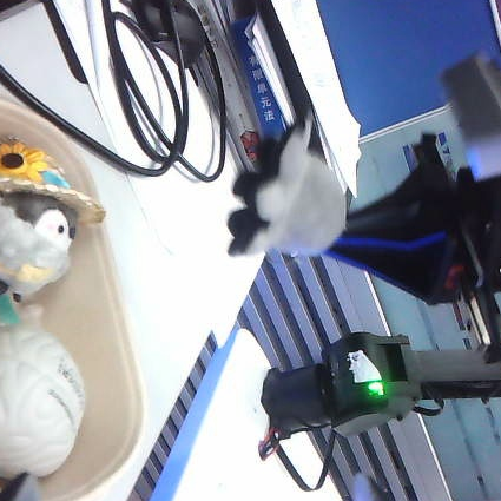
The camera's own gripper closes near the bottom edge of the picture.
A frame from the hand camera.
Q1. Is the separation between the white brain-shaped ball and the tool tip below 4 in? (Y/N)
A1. N

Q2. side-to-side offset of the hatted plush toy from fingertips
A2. It's 3.7 in left.

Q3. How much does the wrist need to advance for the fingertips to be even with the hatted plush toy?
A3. Roughly 5.7 in.

